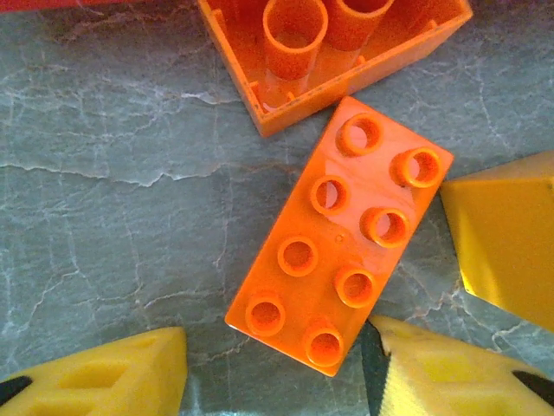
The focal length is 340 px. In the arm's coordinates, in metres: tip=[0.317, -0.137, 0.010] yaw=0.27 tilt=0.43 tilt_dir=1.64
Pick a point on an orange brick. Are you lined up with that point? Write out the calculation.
Orange brick: pixel (368, 184)
Where the gripper would land: (277, 334)
Error right in the picture ≈ 0.021 m
Error up in the picture ≈ 0.041 m
Picture right, in the arm's axes = (cos(yaw), sin(yaw)) = (cos(0.27), sin(0.27)) = (0.964, 0.267)
Picture up, in the arm's axes = (-sin(yaw), cos(yaw)) = (-0.267, 0.964)
Move = error right × picture right + error up × picture up = 0.021 × (0.964, 0.267) + 0.041 × (-0.267, 0.964) = (0.009, 0.045) m
Goal = tip + move = (0.317, -0.137) + (0.009, 0.045) = (0.326, -0.092) m
Length of the move = √(0.009² + 0.045²) = 0.046 m
Lined up (within 0.02 m)? 0.046 ≥ 0.02, so no
